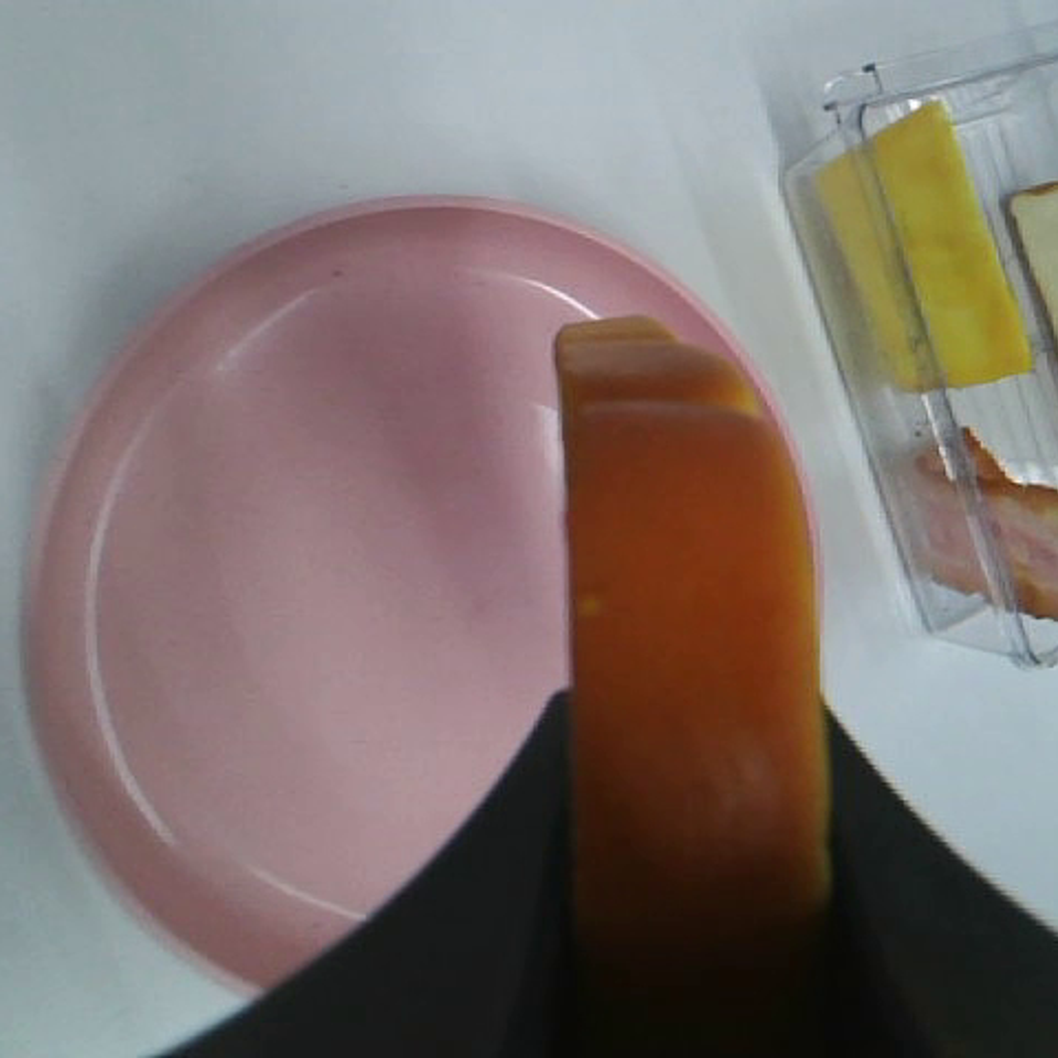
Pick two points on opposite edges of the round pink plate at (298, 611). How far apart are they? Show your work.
Real size ≈ 18.9 cm
Edge pixels: (102, 858), (554, 220)
Size in the image = √((554 − 102)² + (858 − 220)²) = 782 px
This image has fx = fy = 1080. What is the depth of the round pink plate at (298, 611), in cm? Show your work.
Depth = focal length × real size ÷ size in the image = 1080 × 18.9 ÷ 782 = 26.1 cm
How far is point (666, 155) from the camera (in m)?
0.35
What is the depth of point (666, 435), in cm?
8.9
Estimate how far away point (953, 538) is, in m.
0.36
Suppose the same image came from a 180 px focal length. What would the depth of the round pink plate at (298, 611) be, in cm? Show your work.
Depth = focal length × real size ÷ size in the image = 180 × 18.9 ÷ 782 = 4.4 cm
